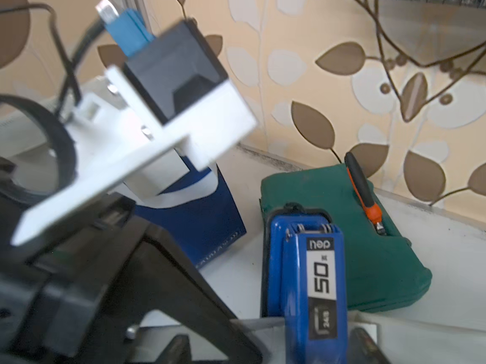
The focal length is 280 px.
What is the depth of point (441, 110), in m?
0.439
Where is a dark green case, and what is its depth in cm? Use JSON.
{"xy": [387, 275], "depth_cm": 36.1}
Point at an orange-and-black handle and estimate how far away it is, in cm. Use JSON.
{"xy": [373, 212], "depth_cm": 42.4}
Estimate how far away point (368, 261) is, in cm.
37.3
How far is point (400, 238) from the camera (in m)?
0.398
